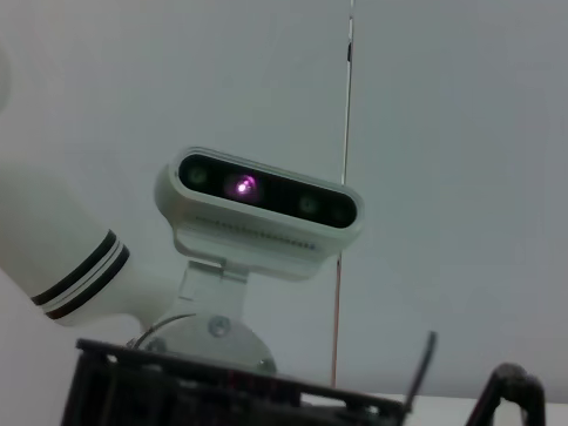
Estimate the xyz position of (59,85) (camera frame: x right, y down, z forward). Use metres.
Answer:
(-0.223, -0.127, 0.716)

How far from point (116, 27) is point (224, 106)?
0.416 feet

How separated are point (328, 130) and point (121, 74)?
0.211m

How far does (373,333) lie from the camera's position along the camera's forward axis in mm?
758

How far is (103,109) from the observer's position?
2.359ft

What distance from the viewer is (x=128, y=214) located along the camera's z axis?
744mm

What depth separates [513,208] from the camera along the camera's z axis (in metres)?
0.718

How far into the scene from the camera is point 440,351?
757 mm

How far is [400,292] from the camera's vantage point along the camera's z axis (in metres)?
0.747

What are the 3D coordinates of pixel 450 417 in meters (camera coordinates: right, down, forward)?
(0.161, 0.198, 0.687)

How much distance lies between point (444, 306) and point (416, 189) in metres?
0.131

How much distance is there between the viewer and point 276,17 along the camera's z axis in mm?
684

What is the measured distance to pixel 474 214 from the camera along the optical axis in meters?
0.723

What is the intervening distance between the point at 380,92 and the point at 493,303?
251 mm

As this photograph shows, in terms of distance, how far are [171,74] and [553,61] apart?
368 mm

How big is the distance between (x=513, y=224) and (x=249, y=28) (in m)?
0.329

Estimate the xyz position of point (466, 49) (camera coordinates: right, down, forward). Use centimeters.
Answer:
(17.5, -15.6, 68.2)

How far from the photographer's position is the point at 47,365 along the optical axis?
0.770m
